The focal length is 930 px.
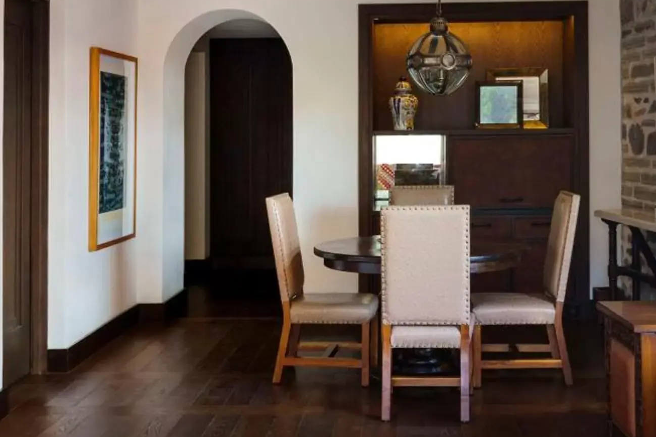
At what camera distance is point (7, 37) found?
5.05 metres

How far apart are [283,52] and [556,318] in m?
4.64

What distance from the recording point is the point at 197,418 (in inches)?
178

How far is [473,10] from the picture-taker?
21.9 feet

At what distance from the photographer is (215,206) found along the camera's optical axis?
29.4ft

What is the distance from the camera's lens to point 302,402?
476 centimetres

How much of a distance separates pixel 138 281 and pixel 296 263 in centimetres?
197

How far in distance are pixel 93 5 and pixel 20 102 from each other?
0.91m

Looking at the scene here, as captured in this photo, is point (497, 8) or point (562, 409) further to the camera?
point (497, 8)

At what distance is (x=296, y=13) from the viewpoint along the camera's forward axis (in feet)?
22.3

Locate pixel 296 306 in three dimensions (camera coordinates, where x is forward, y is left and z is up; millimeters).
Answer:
(4988, 164, -456)

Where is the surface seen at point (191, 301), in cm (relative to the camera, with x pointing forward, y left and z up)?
(772, 111, -66)

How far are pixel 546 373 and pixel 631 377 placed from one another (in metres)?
1.66

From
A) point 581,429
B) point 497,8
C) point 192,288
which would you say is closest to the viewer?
point 581,429

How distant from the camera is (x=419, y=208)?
175 inches

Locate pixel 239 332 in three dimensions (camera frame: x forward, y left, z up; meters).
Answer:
(6.51, 0.60, -0.76)

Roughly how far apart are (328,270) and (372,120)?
1.19 m

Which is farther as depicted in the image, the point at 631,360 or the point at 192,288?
the point at 192,288

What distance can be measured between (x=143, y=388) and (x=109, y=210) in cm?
152

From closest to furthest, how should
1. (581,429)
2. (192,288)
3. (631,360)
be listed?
(631,360)
(581,429)
(192,288)

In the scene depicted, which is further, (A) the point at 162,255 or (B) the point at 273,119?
(B) the point at 273,119

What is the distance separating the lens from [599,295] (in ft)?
22.5

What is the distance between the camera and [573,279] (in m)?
6.83
